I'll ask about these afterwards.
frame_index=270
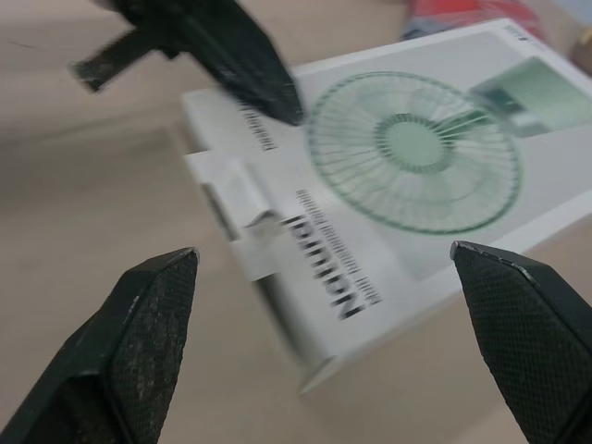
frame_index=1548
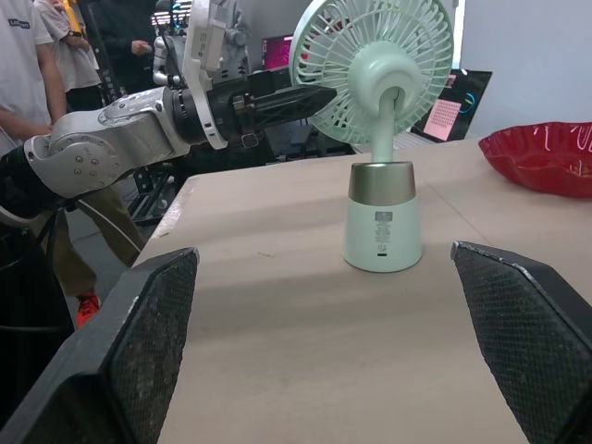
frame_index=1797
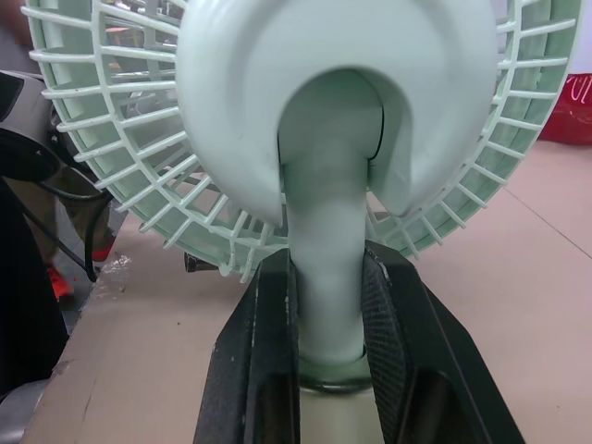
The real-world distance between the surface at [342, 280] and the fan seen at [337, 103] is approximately 3.9 cm.
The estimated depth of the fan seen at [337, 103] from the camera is 6.4 cm.
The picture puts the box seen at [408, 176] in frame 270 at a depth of 17.8 cm.
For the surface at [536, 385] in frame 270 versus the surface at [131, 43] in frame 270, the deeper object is the surface at [131, 43] in frame 270.
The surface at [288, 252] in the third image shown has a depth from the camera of 8.4 cm.
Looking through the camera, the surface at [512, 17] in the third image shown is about 9.0 cm away.
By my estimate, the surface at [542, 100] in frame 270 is 22.3 cm from the camera.
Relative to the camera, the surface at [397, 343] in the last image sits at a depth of 6.2 cm.
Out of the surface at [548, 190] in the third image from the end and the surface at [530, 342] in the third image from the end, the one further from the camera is the surface at [548, 190] in the third image from the end.
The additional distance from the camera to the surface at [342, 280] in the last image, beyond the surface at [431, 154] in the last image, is 2.0 cm.
